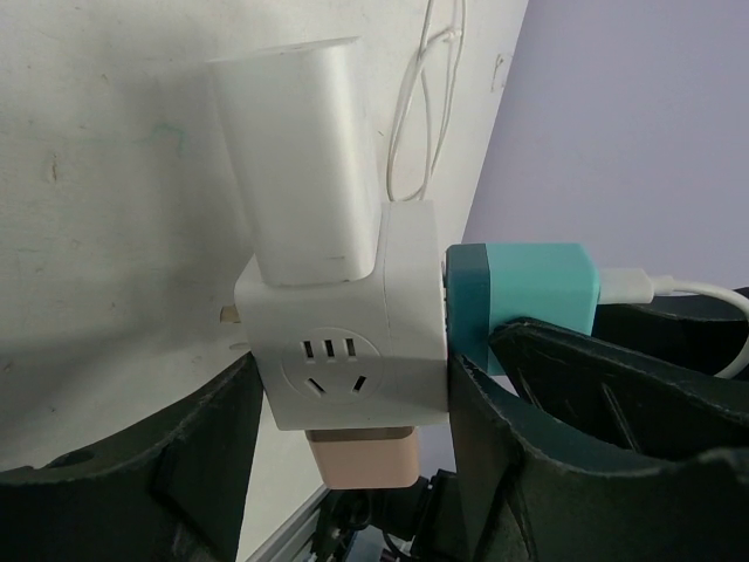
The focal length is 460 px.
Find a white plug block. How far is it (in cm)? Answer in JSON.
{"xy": [349, 354], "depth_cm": 13.4}
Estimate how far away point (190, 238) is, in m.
0.159
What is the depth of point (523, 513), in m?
0.073
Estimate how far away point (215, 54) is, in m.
0.146
